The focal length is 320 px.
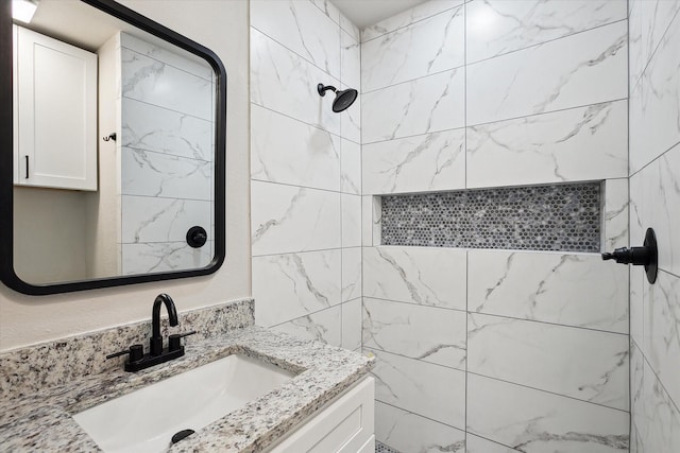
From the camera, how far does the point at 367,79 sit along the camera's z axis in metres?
2.00

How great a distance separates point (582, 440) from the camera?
1.39m

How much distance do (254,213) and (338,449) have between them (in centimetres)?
87

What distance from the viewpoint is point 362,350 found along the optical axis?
79.1 inches

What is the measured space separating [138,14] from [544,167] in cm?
166

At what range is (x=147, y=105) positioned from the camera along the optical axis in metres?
0.99

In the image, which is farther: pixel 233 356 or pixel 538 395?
pixel 538 395

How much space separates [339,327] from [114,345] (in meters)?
1.13

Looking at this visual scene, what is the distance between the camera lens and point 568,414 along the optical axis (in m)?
1.42

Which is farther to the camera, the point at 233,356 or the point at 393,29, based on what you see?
the point at 393,29

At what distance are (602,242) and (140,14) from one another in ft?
6.30

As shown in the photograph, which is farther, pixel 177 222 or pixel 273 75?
pixel 273 75

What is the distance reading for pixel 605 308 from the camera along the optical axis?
1340 mm

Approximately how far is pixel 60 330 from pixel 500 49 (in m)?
2.02

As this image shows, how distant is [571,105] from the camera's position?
4.59 feet

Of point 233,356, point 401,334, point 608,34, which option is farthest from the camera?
point 401,334

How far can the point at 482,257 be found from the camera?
1.61 meters

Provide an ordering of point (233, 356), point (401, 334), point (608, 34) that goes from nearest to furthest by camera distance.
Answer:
point (233, 356), point (608, 34), point (401, 334)

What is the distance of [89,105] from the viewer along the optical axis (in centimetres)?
87

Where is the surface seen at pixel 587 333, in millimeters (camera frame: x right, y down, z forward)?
(1061, 461, 1371)

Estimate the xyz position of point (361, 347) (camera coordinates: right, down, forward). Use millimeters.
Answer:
(137, 762, 2008)

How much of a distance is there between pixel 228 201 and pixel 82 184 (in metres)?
0.46

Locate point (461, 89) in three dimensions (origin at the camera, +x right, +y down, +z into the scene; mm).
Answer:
(633, -713, 1662)
